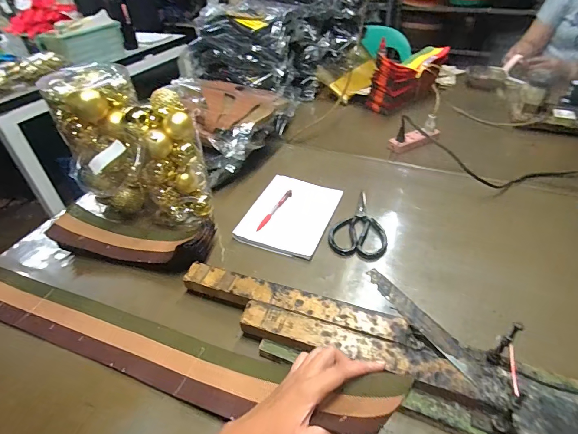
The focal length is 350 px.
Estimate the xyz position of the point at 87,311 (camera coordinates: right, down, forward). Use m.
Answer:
(-0.312, 0.146, 0.538)

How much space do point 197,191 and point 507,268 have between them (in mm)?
560

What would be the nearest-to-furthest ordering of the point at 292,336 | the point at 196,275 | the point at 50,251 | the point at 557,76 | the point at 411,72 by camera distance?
1. the point at 292,336
2. the point at 196,275
3. the point at 50,251
4. the point at 411,72
5. the point at 557,76

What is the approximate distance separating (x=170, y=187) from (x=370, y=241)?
1.211 feet

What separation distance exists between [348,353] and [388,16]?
7.967 ft

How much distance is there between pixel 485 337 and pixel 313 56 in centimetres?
89.8

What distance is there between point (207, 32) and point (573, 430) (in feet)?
3.38

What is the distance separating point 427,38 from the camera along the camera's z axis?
2.30 m

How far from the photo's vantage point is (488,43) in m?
2.18

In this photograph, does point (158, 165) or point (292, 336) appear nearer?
point (292, 336)

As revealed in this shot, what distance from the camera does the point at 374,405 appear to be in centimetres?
32.1

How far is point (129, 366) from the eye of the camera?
46.5 centimetres

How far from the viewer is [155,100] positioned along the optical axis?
1.875 ft

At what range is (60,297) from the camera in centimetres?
56.6

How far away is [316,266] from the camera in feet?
1.92

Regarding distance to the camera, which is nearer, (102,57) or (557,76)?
(557,76)

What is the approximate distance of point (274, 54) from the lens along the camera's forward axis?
83.4 centimetres

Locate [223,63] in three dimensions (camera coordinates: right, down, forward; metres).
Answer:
(-0.164, -0.384, 0.867)

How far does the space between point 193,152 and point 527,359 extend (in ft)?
1.95

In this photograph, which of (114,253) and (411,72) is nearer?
(114,253)

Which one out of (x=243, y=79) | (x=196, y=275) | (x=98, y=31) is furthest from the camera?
(x=98, y=31)

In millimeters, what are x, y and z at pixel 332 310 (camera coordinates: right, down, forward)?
(58, 126, 466)

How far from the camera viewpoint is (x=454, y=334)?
0.48 meters
